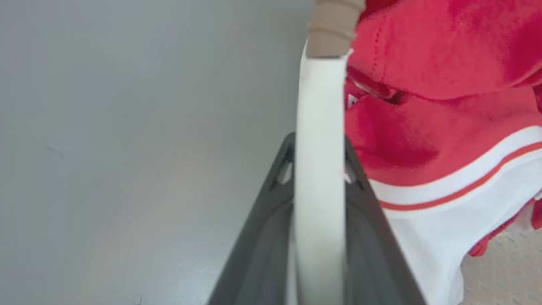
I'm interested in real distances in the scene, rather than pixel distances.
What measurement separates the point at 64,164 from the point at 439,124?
27.1cm

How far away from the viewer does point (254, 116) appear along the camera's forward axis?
256 millimetres

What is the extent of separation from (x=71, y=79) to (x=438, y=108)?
0.858 feet

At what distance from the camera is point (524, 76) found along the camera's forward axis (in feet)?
0.375

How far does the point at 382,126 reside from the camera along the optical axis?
0.123 meters

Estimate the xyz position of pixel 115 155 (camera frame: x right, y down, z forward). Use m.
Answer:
(-0.123, 0.001, 0.275)

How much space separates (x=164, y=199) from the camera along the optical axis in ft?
0.929

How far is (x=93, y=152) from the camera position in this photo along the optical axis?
10.73 inches

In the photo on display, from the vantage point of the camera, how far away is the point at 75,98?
0.867 feet

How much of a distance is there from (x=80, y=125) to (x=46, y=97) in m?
0.032

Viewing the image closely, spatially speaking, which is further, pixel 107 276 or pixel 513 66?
pixel 107 276

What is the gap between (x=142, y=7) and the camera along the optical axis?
256 millimetres

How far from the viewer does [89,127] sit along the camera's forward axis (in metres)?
0.269

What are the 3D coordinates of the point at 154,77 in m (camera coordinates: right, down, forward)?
(-0.091, -0.060, 0.266)

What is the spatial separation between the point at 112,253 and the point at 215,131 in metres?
0.128

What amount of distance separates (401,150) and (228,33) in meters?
0.180

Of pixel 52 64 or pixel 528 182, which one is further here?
pixel 52 64

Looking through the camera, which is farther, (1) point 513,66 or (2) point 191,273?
(2) point 191,273

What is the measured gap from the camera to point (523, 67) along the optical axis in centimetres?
11.2

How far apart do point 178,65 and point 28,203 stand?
155 mm

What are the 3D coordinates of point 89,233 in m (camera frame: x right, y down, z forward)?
(-0.141, 0.063, 0.277)
